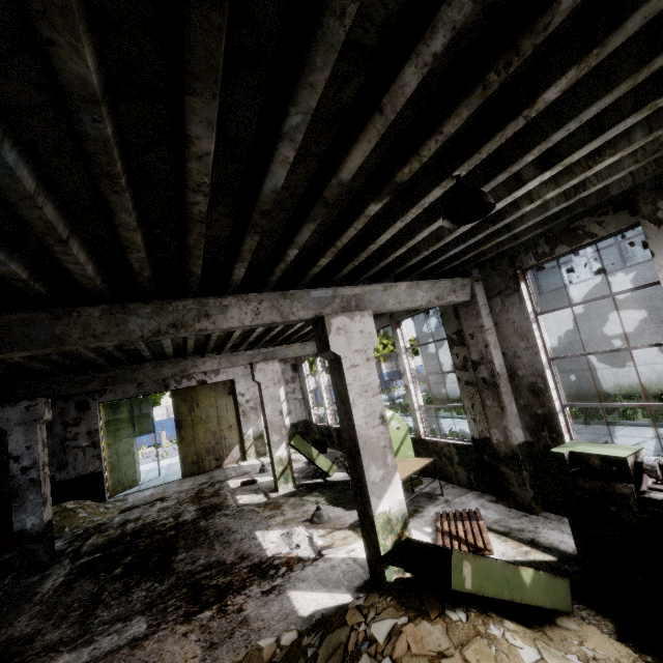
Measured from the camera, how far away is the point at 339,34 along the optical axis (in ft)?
4.89

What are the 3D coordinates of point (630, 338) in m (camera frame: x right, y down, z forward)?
(11.33, 0.26, 12.56)

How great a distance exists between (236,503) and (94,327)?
7664mm

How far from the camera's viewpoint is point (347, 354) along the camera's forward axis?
195 inches

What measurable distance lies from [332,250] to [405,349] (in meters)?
5.60

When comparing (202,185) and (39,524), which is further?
(39,524)

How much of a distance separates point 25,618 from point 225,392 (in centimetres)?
1046

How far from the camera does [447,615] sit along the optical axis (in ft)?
10.3

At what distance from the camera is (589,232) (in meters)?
4.68

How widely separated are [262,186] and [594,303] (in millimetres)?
15715

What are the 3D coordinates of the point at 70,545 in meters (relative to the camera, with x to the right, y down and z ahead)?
(-7.02, 5.77, 8.94)

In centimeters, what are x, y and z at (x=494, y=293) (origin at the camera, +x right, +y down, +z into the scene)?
(304, -70, 618)

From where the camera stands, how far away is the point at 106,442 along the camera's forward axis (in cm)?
1385

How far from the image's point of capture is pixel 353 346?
502cm

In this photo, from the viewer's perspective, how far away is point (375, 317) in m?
9.95

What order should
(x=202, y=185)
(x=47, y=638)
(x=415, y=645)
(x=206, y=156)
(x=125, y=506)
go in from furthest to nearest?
1. (x=125, y=506)
2. (x=47, y=638)
3. (x=415, y=645)
4. (x=202, y=185)
5. (x=206, y=156)

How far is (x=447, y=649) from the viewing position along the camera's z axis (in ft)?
9.44

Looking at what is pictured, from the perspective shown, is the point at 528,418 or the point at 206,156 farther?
the point at 528,418

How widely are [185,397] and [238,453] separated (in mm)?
3602

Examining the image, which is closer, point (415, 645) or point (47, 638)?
point (415, 645)

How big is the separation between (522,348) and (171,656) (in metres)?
6.77

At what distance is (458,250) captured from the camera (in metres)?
5.00

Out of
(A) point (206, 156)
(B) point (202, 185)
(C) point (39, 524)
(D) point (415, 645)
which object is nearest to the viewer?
(A) point (206, 156)
